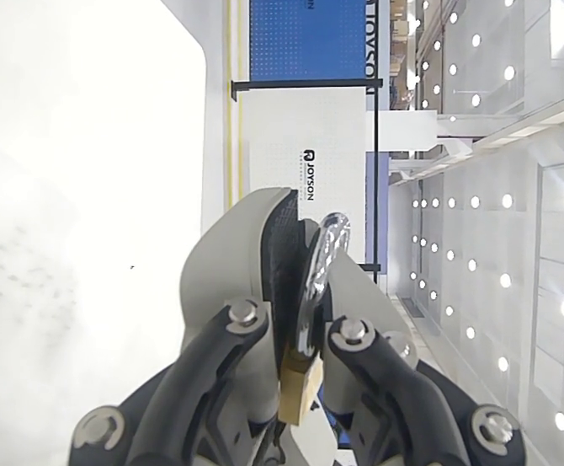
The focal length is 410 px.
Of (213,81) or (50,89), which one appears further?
(213,81)

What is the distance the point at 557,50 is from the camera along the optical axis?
14.782 feet

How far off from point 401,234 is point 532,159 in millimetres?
2524

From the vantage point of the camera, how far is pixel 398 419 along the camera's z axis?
77 mm

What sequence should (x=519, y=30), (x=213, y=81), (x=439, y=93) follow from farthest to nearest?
1. (x=439, y=93)
2. (x=519, y=30)
3. (x=213, y=81)

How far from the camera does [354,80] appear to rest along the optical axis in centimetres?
299.5

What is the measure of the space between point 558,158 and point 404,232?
2811 millimetres

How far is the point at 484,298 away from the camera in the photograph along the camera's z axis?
6272 mm

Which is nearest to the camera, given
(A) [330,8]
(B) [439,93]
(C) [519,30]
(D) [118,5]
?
(D) [118,5]

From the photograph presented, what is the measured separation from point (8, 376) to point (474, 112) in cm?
698.3

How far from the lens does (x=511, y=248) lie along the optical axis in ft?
18.687

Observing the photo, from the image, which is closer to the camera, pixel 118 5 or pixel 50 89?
pixel 50 89

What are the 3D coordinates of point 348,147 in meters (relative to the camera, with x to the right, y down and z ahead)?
(0.515, -0.652, 3.066)

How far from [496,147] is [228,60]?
15.594 ft

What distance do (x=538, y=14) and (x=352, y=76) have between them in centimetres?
345.0

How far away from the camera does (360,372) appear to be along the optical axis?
0.089 m

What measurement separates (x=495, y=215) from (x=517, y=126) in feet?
5.058

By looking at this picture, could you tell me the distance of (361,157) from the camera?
306.1 cm

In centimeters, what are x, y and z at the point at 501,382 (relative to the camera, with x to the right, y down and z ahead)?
(339.9, 232.9, 597.3)

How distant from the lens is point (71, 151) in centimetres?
34.6

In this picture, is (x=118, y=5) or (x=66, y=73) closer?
(x=66, y=73)

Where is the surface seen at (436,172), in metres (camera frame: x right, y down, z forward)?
(2.717, -1.067, 6.910)

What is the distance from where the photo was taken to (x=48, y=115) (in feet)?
1.038
